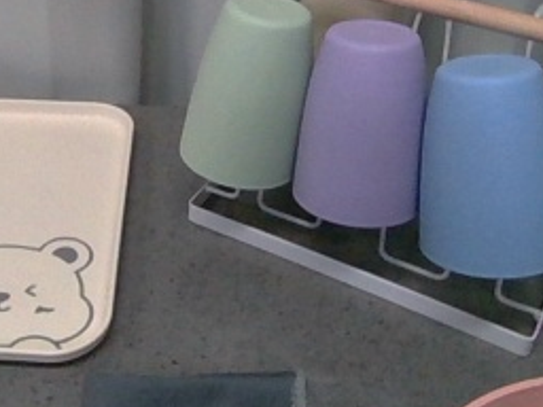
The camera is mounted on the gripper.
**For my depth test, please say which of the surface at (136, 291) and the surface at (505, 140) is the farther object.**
surface at (136, 291)

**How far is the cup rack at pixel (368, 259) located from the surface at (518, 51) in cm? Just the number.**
15.9

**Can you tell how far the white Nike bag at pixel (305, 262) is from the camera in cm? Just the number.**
Not in this picture

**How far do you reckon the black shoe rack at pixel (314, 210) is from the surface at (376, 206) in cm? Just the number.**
No black shoe rack in this image

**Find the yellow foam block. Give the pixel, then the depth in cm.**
Not in this picture

